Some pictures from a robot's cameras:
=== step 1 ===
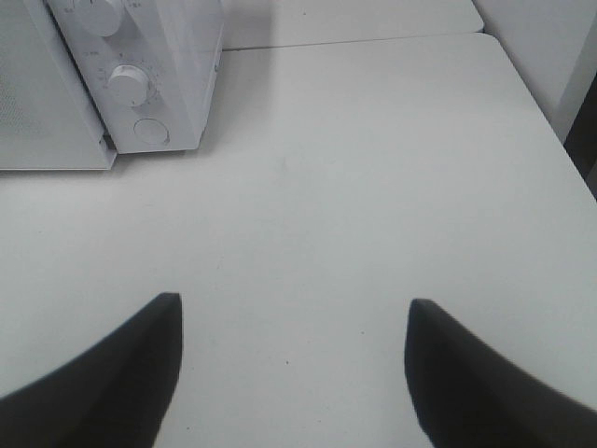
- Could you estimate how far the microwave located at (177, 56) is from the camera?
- About 46.3 cm.
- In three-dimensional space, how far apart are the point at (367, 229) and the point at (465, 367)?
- About 36.9 cm.
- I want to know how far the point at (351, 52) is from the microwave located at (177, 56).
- About 29.8 cm.
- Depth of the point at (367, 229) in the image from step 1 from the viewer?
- About 45.7 cm.
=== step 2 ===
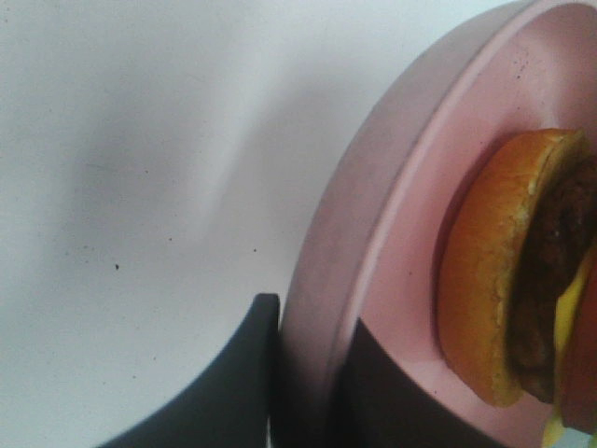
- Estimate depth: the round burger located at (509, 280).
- About 13.0 cm.
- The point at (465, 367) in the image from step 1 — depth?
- About 8.9 cm.
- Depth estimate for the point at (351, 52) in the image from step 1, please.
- About 67.5 cm.
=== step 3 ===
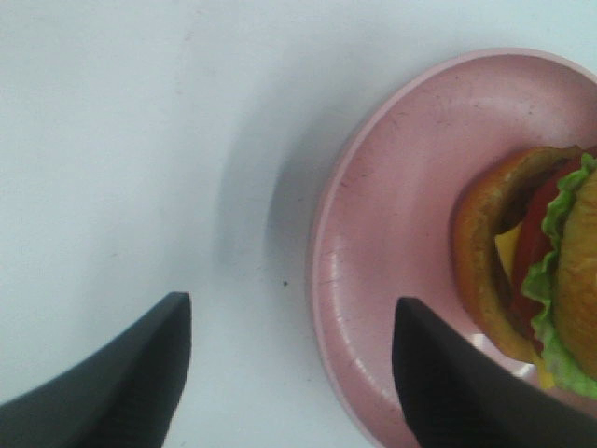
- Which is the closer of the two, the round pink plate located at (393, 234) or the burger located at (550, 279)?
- The burger.
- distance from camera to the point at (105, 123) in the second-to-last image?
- About 17.6 cm.
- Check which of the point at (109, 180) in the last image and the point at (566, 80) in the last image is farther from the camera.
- The point at (566, 80) in the last image.
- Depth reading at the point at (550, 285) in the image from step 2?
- About 12.5 cm.
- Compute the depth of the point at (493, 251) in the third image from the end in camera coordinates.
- About 42.8 cm.
